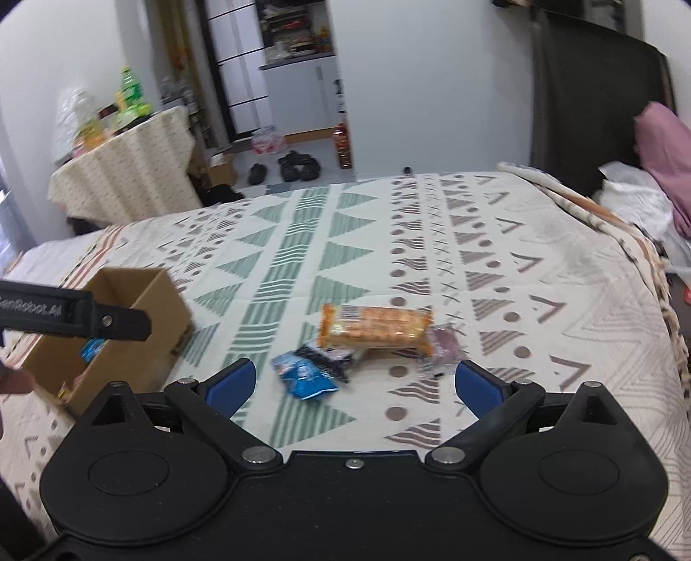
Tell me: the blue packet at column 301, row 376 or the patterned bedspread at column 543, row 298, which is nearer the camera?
blue packet
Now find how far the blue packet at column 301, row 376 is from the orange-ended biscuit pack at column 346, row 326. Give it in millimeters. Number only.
61
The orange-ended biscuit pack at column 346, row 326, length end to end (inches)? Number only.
3.8
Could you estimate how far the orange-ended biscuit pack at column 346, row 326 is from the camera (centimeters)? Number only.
28.2
